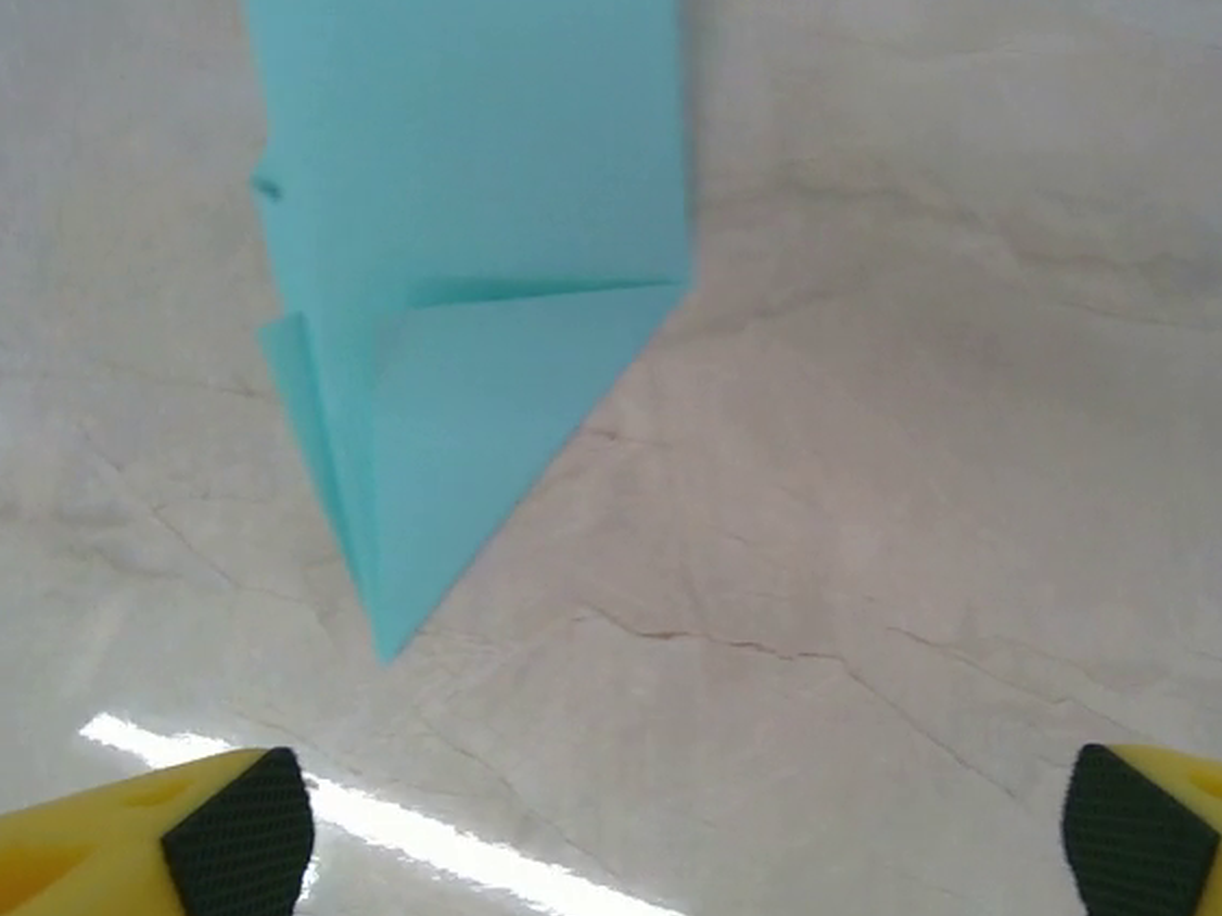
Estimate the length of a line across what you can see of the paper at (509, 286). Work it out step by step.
Physical size ≈ 10.8 cm
Opposite edges: (284, 304), (689, 272)
Size in the image = √((689 − 284)² + (304 − 272)²) = 406 px
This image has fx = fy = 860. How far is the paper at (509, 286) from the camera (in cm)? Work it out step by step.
Distance = focal length × physical size / size in the image = 860 × 10.8 / 406 = 22.9 cm
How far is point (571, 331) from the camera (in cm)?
22.6
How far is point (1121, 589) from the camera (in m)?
0.224
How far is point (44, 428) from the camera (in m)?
0.227
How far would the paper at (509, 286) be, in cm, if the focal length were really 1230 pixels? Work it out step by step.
Distance = focal length × physical size / size in the image = 1230 × 10.8 / 406 = 32.7 cm
